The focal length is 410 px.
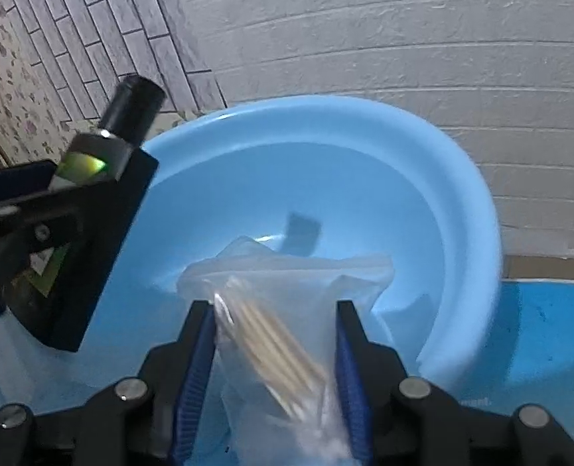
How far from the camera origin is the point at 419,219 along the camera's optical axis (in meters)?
0.20

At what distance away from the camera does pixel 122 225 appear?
0.15 metres

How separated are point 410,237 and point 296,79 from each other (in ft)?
1.86

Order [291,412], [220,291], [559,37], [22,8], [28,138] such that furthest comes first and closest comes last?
1. [28,138]
2. [22,8]
3. [559,37]
4. [220,291]
5. [291,412]

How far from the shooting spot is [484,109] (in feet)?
1.95

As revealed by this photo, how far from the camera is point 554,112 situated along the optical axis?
1.756ft

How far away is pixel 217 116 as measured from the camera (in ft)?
0.92

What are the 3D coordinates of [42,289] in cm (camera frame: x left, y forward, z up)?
(9.6, 13.9, -2.4)

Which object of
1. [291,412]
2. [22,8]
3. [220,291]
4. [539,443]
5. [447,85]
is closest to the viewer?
[539,443]

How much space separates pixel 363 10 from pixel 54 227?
59.6 centimetres

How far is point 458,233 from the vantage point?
0.16m

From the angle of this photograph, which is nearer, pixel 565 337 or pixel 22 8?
pixel 565 337

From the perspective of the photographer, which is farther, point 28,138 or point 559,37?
point 28,138

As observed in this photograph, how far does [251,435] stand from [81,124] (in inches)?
47.49

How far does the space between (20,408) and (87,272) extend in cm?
8.5

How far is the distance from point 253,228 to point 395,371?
0.21 metres

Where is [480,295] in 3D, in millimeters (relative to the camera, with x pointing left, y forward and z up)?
(-62, 119, -21)

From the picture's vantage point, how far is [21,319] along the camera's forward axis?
5.47 inches

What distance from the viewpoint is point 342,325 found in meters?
0.11

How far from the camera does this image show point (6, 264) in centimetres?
8.7

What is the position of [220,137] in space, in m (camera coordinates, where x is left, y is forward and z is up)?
(0.047, 0.282, 0.068)

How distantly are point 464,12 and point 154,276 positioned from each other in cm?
54.7

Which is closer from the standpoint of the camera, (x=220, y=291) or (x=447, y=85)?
(x=220, y=291)
